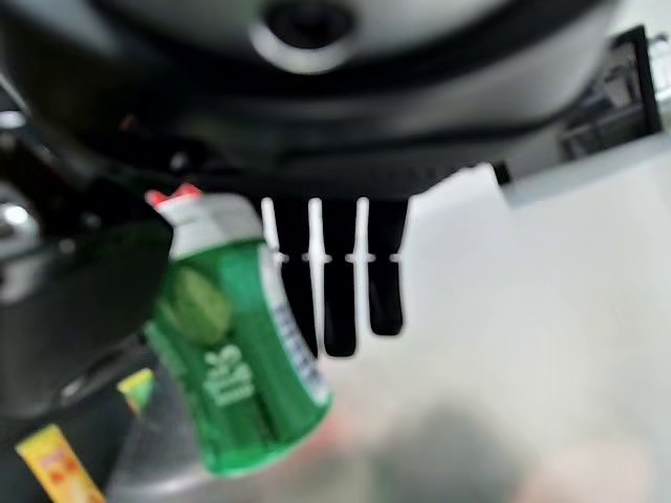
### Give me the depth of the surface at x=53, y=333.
About 8.1 centimetres.

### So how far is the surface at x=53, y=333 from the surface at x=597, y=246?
That's roughly 21.0 centimetres.

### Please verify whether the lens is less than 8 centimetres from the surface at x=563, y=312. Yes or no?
No.

